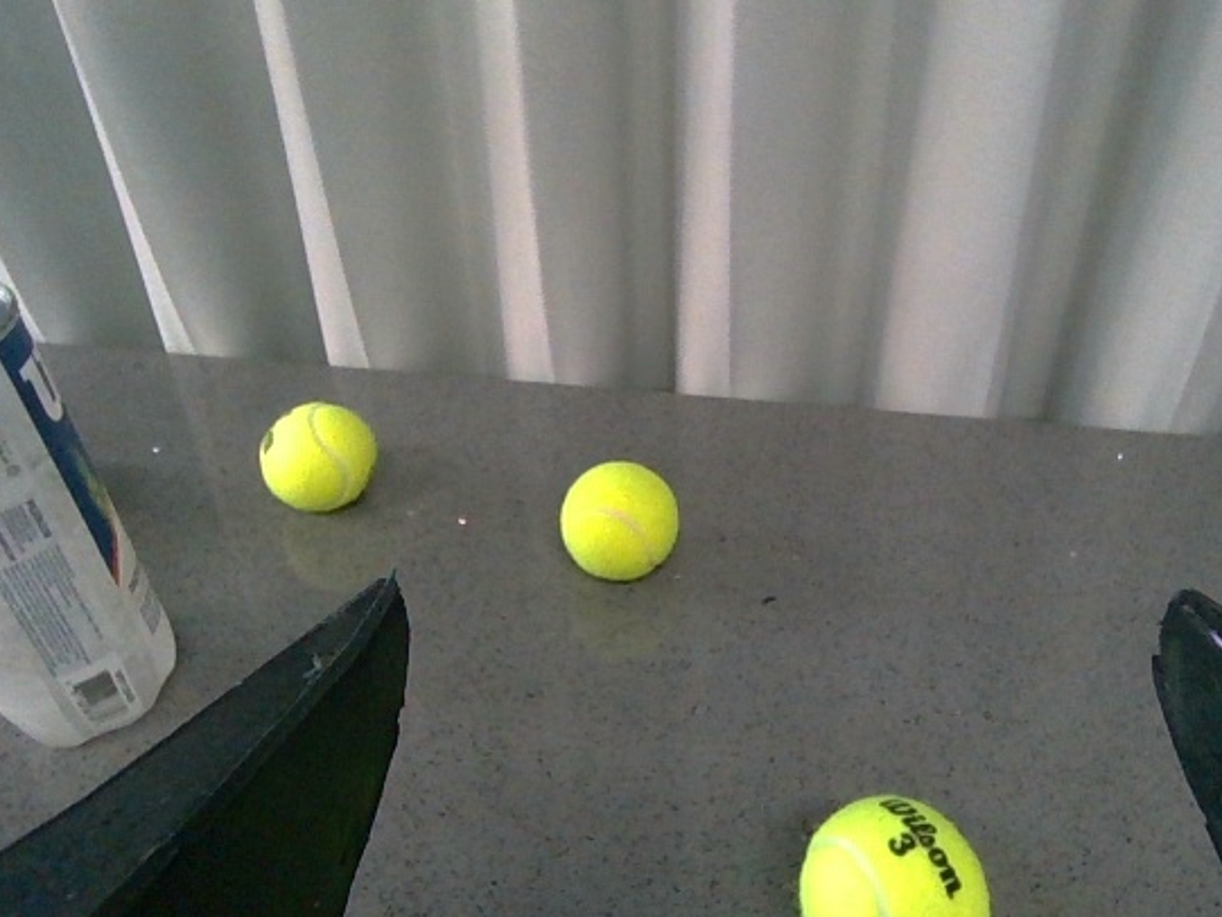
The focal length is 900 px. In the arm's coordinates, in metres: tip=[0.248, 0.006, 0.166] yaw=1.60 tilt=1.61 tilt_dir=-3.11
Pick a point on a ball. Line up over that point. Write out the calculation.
Ball: pixel (893, 875)
Spot straight below the gripper: below the picture
Offset right in the picture ≈ 0.055 m
Offset up in the picture ≈ 0.117 m
Picture right, in the arm's axes = (cos(yaw), sin(yaw)) = (cos(1.60), sin(1.60)) = (-0.029, 1.000)
Picture up, in the arm's axes = (-sin(yaw), cos(yaw)) = (-1.000, -0.029)
Move = offset right · picture right + offset up · picture up = 0.055 · (-0.029, 1.000) + 0.117 · (-1.000, -0.029) = (-0.119, 0.052) m
Target = tip + move = (0.248, 0.006) + (-0.119, 0.052) = (0.129, 0.058) m
Length of the move = √((-0.119)² + 0.052²) = 0.130 m
Lined up to begin with (within 0.02 m)? 0.130 ≥ 0.02, so no
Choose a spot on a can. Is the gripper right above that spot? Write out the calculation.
Can: pixel (50, 556)
Spot straight below the gripper: below the picture
Offset right in the picture ≈ -0.277 m
Offset up in the picture ≈ 0.215 m
Picture right, in the arm's axes = (cos(yaw), sin(yaw)) = (cos(1.60), sin(1.60)) = (-0.029, 1.000)
Picture up, in the arm's axes = (-sin(yaw), cos(yaw)) = (-1.000, -0.029)
Move = offset right · picture right + offset up · picture up = -0.277 · (-0.029, 1.000) + 0.215 · (-1.000, -0.029) = (-0.207, -0.283) m
Target = tip + move = (0.248, 0.006) + (-0.207, -0.283) = (0.041, -0.277) m
Length of the move = √((-0.207)² + (-0.283)²) = 0.351 m
Lined up (within 0.02 m)? 0.351 ≥ 0.02, so no
